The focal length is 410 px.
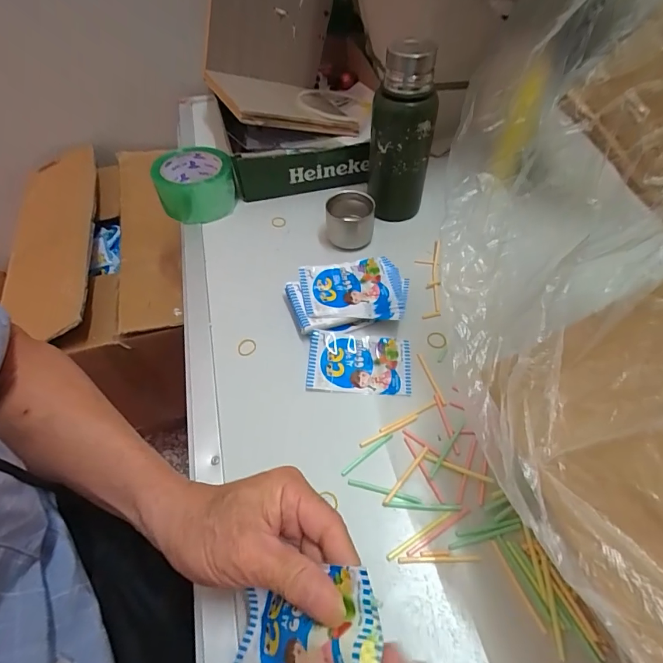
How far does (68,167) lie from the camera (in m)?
0.757

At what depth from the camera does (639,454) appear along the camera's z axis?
0.203 metres

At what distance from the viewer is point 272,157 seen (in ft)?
1.790

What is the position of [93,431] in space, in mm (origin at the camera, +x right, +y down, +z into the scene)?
(-171, 71, 295)

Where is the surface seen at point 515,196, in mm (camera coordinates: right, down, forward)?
(123, -91, 276)

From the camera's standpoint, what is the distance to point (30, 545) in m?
0.253

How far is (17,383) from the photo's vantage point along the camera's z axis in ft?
0.997

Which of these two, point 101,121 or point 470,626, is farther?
point 101,121

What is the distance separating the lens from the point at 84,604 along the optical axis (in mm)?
276

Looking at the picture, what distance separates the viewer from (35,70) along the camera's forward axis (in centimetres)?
92.4

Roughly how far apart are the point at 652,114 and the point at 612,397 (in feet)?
0.516

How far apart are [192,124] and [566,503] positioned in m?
0.851

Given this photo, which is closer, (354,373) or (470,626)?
(470,626)

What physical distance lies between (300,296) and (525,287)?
0.245 metres

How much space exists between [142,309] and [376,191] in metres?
0.441

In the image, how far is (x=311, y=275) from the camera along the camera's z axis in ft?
1.524

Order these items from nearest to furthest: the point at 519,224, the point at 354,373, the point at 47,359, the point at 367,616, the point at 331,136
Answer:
1. the point at 367,616
2. the point at 519,224
3. the point at 47,359
4. the point at 354,373
5. the point at 331,136

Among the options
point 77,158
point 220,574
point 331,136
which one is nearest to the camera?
point 220,574

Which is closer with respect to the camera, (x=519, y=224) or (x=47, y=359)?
(x=519, y=224)

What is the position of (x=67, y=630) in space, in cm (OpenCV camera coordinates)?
(-16.5, 18.8, 25.9)

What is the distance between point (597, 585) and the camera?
190mm

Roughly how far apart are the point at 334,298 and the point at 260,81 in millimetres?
482

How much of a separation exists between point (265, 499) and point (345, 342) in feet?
0.688
